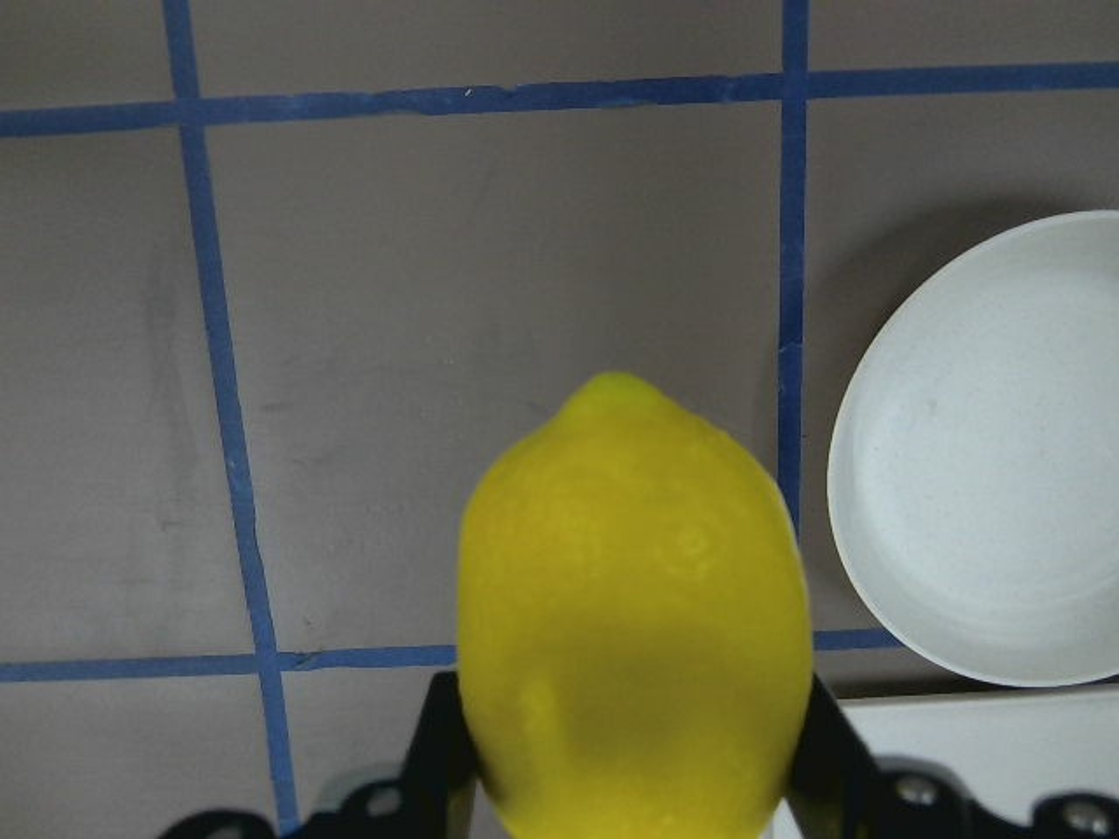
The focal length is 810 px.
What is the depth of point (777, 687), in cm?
13.1
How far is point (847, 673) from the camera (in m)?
0.376
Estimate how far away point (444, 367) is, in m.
0.340
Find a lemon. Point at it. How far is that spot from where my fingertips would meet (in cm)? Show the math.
Where the fingertips would meet: at (622, 712), depth ≈ 16.0 cm
Lemon: at (635, 637), depth ≈ 12.6 cm
Forward = object depth − fingertip depth = 12.6 − 16.0 = -3.4 cm
Right of the fingertips ≈ -0.1 cm
Down from the fingertips ≈ -2.4 cm
Total distance = √(forward² + right² + down²) = √((-3.4)² + (-0.1)² + (-2.4)²) = 4.2 cm
